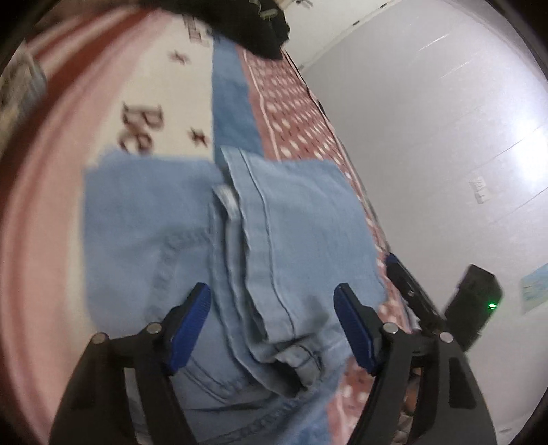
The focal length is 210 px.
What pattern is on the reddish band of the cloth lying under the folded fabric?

The reddish band is covered with small, pale dots.

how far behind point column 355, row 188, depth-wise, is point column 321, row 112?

11.3 cm

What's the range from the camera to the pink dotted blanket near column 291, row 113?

41.7 cm

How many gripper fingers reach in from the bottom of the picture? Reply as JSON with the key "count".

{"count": 2}

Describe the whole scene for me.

A gripper with blue pads is positioned at a folded piece of blue fabric. The fabric lies on a patterned cloth with striped, cream and dotted areas. To the right is a smooth, pale grey surface that is out of focus.

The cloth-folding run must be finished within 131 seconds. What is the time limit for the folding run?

The folding run has a limit of 131 seconds.

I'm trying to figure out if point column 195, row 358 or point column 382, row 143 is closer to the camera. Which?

point column 195, row 358

